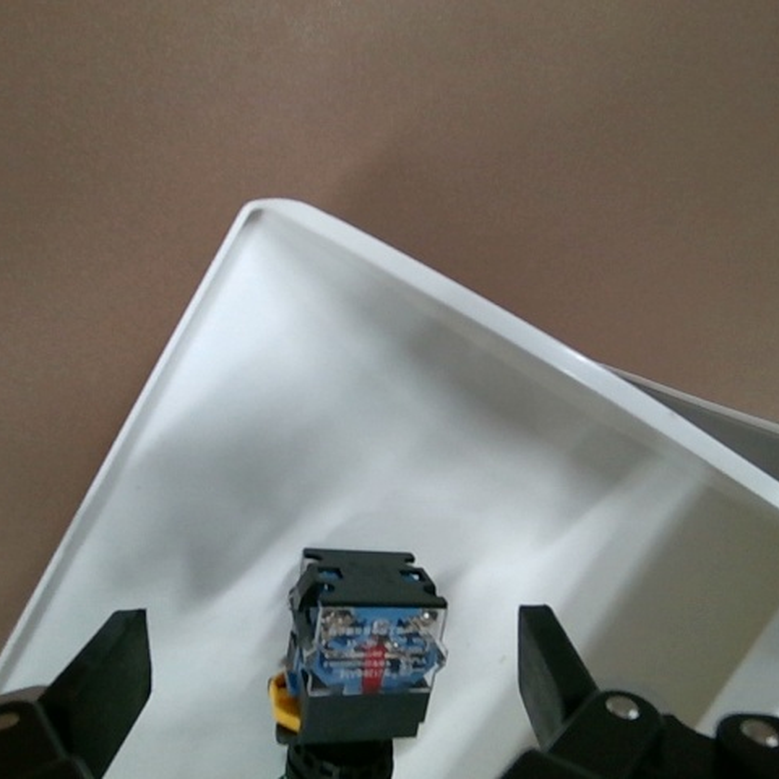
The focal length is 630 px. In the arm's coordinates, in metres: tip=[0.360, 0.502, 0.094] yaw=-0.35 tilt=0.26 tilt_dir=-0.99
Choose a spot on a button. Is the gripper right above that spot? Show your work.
Button: at (369, 648)
Going straight down, the gripper lands at: (334, 620)
Error right in the picture ≈ 0.007 m
Error up in the picture ≈ -0.001 m
Picture right, in the arm's axes = (cos(yaw), sin(yaw)) = (cos(-0.35), sin(-0.35)) = (0.939, -0.343)
Picture up, in the arm's axes = (-sin(yaw), cos(yaw)) = (0.343, 0.939)
Move = error right · picture right + error up · picture up = 0.007 · (0.939, -0.343) + (-0.001) · (0.343, 0.939) = (0.006, -0.003) m
New position = tip + move = (0.360, 0.502) + (0.006, -0.003) = (0.366, 0.499) m
Length of the move = √(0.006² + (-0.003)²) = 0.007 m
Lined up (within 0.02 m)? 0.007 < 0.02, so yes
